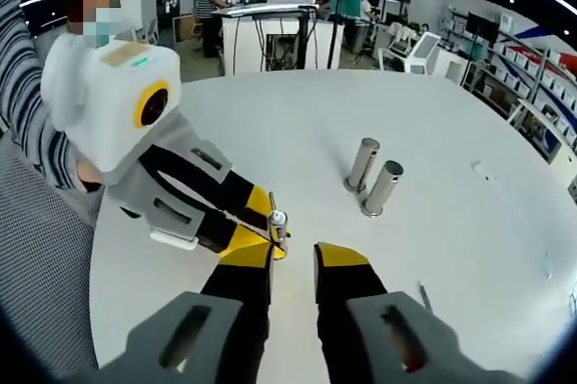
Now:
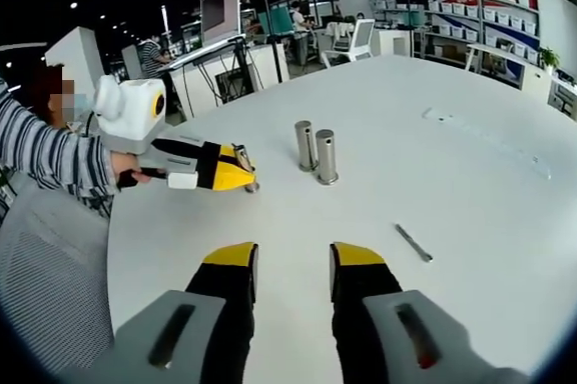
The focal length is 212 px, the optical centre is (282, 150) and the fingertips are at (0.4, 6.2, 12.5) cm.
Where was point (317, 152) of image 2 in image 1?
[375, 181]
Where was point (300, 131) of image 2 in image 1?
[364, 149]
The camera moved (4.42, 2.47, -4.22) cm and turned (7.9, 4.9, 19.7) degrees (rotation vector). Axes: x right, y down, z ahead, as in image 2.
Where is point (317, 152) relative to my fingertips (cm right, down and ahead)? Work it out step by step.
Same point in image 1: (375, 181)
Lens distortion: too large to triangulate
Depth by eye ≈ 23.4 cm
Right of the camera = (x − centre x) × depth / focal length = (317 − 282) × 23.4 / 212 = 3.9 cm
Down from the camera = (y − centre y) × depth / focal length = (152 − 150) × 23.4 / 212 = 0.2 cm
From the fingertips = (right, down, depth) − fingertips = (3.9, 0.2, 23.4) − (0.4, 6.2, 12.5) = (3.5, -6.0, 10.9) cm
Would closing now pinch that exact spot? no
